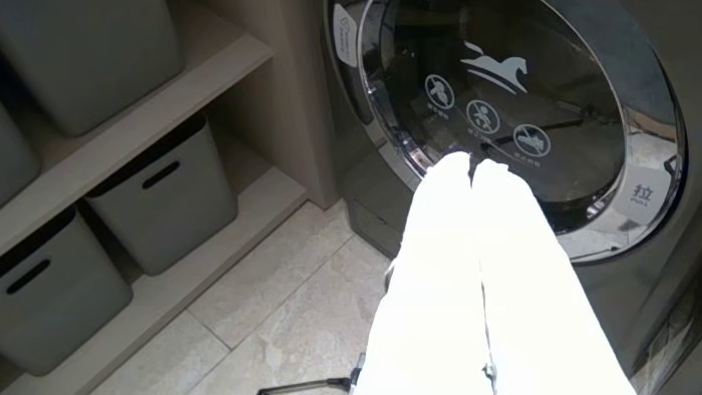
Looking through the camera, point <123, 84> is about 105.1 centimetres away.
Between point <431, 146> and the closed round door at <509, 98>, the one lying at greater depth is point <431, 146>.
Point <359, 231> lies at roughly 142.9 centimetres from the camera.
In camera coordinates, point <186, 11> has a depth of 124.3 centimetres.
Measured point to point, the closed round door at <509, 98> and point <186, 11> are 68.3 centimetres apart.
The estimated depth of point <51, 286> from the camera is 113.2 centimetres.
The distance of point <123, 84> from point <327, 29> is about 32.7 centimetres.
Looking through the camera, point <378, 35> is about 93.4 centimetres away.
